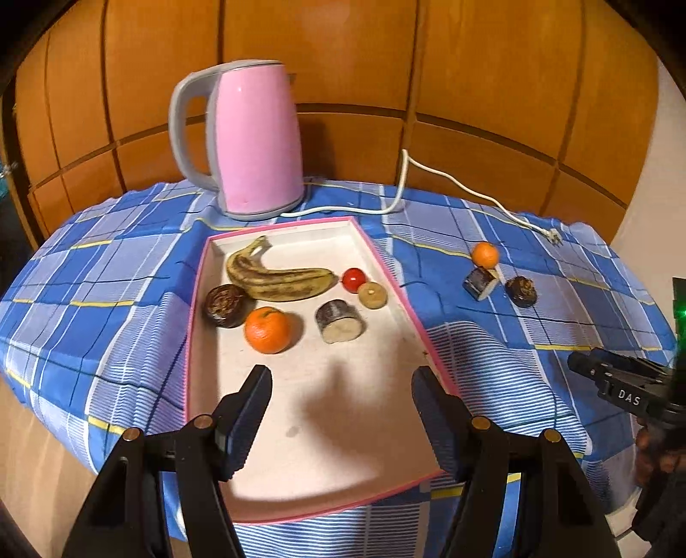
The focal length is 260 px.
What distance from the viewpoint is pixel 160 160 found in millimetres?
480

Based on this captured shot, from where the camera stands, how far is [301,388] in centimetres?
19.5

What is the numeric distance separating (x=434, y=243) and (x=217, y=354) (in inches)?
12.22

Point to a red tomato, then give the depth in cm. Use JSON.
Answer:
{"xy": [354, 278], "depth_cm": 25.6}

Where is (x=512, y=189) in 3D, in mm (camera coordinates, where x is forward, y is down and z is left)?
(472, -250, -394)

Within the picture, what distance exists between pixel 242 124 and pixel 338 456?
0.371m

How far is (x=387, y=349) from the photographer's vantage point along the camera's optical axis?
0.737 feet

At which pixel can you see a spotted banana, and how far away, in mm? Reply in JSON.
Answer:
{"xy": [278, 278], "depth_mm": 242}

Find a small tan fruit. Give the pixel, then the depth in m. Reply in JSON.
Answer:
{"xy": [371, 295], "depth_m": 0.241}

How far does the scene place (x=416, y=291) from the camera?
0.257m

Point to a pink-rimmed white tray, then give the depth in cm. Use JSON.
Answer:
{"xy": [428, 352], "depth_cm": 19.6}

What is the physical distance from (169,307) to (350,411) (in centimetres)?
19.2

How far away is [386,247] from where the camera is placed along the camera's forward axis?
33.1 centimetres

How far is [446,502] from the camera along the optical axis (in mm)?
134

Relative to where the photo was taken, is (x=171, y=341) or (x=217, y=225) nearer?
(x=171, y=341)

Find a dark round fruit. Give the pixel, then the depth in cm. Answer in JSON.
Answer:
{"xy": [225, 301], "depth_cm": 22.5}

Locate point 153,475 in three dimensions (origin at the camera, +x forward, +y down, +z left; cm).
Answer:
(5.3, 5.5, 5.9)

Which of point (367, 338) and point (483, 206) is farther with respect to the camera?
point (483, 206)

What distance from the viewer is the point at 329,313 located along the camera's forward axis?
0.692ft

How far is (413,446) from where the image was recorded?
0.165 m

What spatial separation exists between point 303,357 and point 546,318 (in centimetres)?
31.1

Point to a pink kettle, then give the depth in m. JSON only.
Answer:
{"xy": [253, 137], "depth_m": 0.285}

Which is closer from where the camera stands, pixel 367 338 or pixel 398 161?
pixel 367 338
